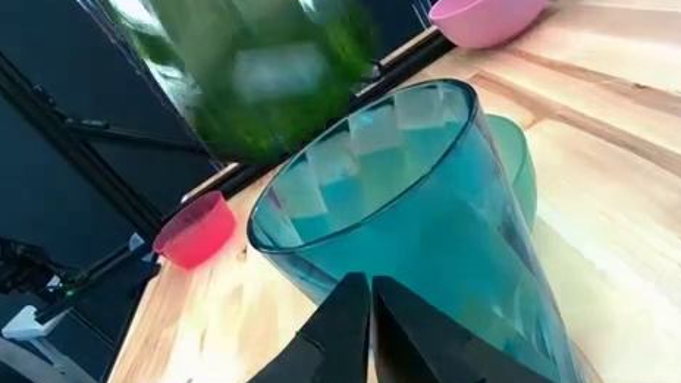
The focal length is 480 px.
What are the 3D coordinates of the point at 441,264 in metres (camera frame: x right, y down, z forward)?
(0.028, 0.021, 0.135)

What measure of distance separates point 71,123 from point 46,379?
106.5 centimetres

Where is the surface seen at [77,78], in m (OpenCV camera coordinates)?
(-0.830, -0.355, 1.493)

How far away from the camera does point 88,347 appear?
1.602 metres

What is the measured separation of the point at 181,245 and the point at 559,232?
46.4cm

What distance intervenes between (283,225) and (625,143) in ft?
0.912

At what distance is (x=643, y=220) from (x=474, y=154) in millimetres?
199

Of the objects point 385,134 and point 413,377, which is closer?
point 413,377

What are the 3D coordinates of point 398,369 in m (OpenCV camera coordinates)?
(0.010, 0.031, 0.081)

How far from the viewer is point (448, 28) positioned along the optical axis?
0.622m

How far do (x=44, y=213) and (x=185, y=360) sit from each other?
1379mm

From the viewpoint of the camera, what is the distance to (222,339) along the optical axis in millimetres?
435

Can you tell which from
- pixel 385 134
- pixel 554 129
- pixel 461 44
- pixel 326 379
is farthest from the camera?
pixel 461 44

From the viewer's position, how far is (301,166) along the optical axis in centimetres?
19.6

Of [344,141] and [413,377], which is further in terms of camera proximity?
[344,141]

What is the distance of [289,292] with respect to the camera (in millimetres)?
435

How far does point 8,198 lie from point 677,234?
1.782 metres

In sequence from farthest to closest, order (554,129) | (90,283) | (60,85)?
(60,85)
(90,283)
(554,129)

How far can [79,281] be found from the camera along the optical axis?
2.676 feet

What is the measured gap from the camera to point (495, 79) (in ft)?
1.792

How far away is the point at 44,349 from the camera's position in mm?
1335

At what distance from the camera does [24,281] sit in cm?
78.2

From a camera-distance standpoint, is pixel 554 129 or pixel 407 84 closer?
pixel 554 129
